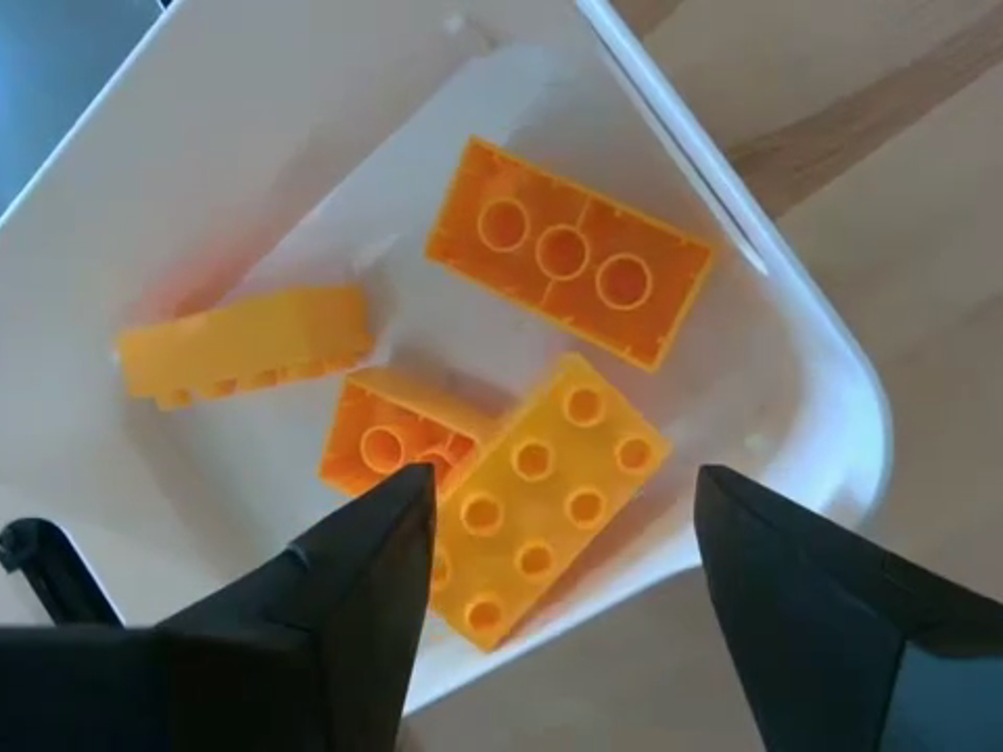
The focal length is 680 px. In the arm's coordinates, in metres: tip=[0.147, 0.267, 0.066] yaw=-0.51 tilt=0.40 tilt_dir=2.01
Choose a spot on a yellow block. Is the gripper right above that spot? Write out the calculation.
Yellow block: at (573, 456)
Where the gripper would land: (624, 447)
Gap right in the image ≈ -0.012 m
Gap up in the image ≈ -0.002 m
Image right, in the arm's axes = (cos(yaw), sin(yaw)) = (cos(-0.51), sin(-0.51)) = (0.873, -0.488)
Image up, in the arm's axes = (-sin(yaw), cos(yaw)) = (0.488, 0.873)
Move = gap right · image right + gap up · image up = -0.012 · (0.873, -0.488) + (-0.002) · (0.488, 0.873) = (-0.011, 0.004) m
New position = tip + move = (0.147, 0.267) + (-0.011, 0.004) = (0.136, 0.271) m
Length of the move = √((-0.011)² + 0.004²) = 0.012 m
Lined up (within 0.02 m)? 0.012 < 0.02, so yes
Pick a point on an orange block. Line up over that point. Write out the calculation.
Orange block: at (540, 239)
Where the gripper would land: (624, 447)
Gap right in the image ≈ -0.023 m
Gap up in the image ≈ 0.047 m
Image right, in the arm's axes = (cos(yaw), sin(yaw)) = (cos(-0.51), sin(-0.51)) = (0.873, -0.488)
Image up, in the arm's axes = (-sin(yaw), cos(yaw)) = (0.488, 0.873)
Move = gap right · image right + gap up · image up = -0.023 · (0.873, -0.488) + 0.047 · (0.488, 0.873) = (0.003, 0.052) m
New position = tip + move = (0.147, 0.267) + (0.003, 0.052) = (0.150, 0.319) m
Length of the move = √(0.003² + 0.052²) = 0.052 m
Lined up before moving (within 0.02 m)? 0.052 ≥ 0.02, so no
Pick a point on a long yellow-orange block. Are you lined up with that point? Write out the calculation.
Long yellow-orange block: at (289, 335)
Where the gripper would land: (624, 447)
Gap right in the image ≈ -0.089 m
Gap up in the image ≈ 0.025 m
Image right, in the arm's axes = (cos(yaw), sin(yaw)) = (cos(-0.51), sin(-0.51)) = (0.873, -0.488)
Image up, in the arm's axes = (-sin(yaw), cos(yaw)) = (0.488, 0.873)
Move = gap right · image right + gap up · image up = -0.089 · (0.873, -0.488) + 0.025 · (0.488, 0.873) = (-0.065, 0.065) m
New position = tip + move = (0.147, 0.267) + (-0.065, 0.065) = (0.082, 0.332) m
Length of the move = √((-0.065)² + 0.065²) = 0.092 m
Lined up (within 0.02 m)? 0.092 ≥ 0.02, so no
